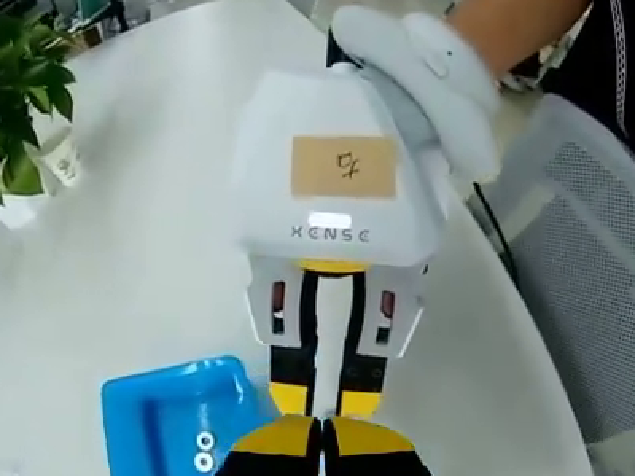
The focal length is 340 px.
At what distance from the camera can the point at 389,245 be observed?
0.267 ft

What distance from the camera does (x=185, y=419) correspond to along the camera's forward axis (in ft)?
0.77

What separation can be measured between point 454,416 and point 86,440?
33.5cm

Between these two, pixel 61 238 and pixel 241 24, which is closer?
pixel 61 238

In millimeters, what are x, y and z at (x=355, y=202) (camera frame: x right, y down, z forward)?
(9, -8, 80)

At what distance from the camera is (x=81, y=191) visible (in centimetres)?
43.3

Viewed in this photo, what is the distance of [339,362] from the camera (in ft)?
0.86

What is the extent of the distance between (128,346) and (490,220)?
0.41 meters

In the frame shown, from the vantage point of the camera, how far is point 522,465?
0.19 metres

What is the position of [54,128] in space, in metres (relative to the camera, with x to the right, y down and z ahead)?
(-0.445, -0.199, 0.421)

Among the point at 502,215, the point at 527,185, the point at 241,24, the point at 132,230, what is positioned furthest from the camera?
the point at 241,24

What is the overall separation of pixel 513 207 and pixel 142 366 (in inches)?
16.28

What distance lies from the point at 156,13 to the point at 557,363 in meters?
4.83

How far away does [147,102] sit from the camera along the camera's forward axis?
1.900 feet

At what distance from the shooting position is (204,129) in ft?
1.58

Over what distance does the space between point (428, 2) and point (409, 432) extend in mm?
4591

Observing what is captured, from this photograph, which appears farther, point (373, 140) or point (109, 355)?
point (109, 355)

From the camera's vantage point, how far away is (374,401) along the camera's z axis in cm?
15.9

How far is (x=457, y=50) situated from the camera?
65mm

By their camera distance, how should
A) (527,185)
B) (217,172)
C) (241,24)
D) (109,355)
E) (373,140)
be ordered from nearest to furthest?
(373,140) < (109,355) < (527,185) < (217,172) < (241,24)

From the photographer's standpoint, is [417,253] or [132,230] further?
[132,230]

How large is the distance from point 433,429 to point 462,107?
0.24 metres

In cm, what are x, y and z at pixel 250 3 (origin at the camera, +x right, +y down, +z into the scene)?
(-25.0, -89.0, 102.8)
